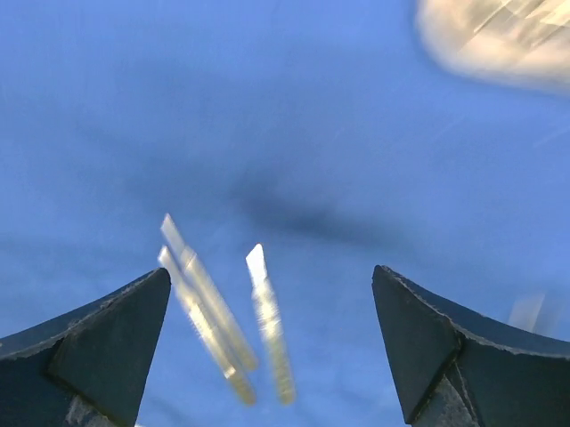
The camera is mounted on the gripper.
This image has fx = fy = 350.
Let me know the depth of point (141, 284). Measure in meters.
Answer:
0.121 m
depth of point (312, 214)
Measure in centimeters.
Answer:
20.6 cm
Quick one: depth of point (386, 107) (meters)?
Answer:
0.182 m
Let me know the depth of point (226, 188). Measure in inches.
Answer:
8.2 in
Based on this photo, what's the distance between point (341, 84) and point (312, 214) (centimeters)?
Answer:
7.4 cm
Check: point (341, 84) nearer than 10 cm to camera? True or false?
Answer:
false
